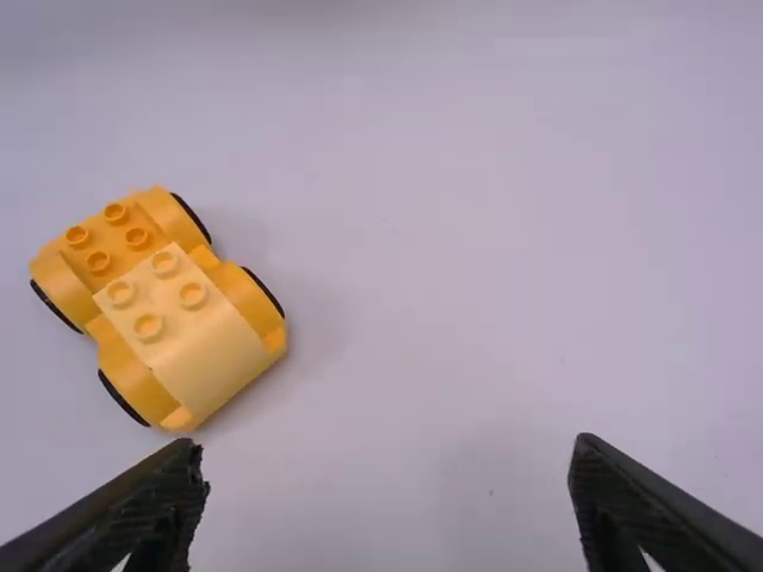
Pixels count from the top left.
Query: how far ahead of the gripper tips is the pale block along its axis
Tell me briefly.
Result: Still 5.9 centimetres.
Query: How far apart sideways are the gripper tips and the pale block, and in what direction? Tell me briefly.
Result: Looks like 6.4 centimetres left.
